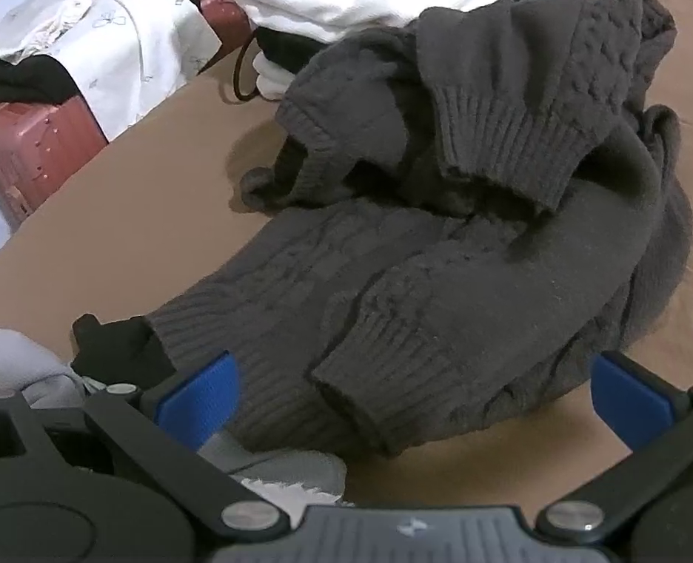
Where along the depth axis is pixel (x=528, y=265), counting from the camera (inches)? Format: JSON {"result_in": 12.4}
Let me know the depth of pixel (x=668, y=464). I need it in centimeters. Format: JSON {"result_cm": 6.9}
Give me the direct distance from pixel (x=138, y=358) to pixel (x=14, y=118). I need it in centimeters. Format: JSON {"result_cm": 42.0}
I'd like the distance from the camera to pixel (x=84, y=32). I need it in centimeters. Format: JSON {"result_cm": 56.6}
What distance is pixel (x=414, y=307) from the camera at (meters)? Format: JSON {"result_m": 0.313}
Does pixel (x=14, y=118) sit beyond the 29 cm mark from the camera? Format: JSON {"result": true}
